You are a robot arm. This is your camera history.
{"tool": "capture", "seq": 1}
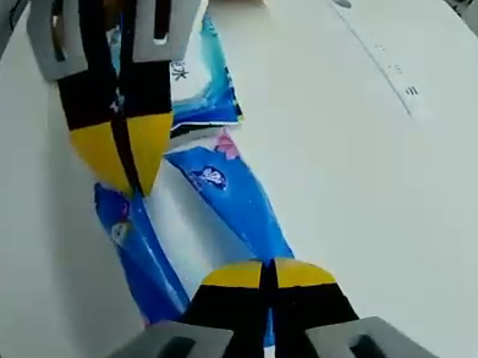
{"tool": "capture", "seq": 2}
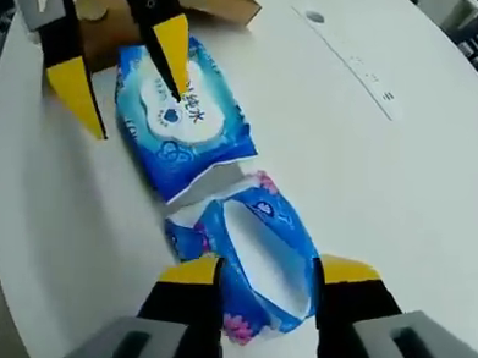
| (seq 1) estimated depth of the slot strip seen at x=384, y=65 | 11.9in |
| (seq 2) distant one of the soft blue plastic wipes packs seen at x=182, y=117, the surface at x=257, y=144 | the surface at x=257, y=144 |
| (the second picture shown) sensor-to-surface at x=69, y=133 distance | 9.9in |
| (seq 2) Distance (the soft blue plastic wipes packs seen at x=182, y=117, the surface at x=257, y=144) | 3.5in |
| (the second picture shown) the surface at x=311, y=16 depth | 16.1in |
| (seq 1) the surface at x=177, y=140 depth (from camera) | 7.2in |
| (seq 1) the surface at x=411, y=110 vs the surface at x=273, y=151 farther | the surface at x=411, y=110 |
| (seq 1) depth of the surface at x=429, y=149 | 10.2in |
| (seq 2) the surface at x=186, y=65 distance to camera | 5.3in |
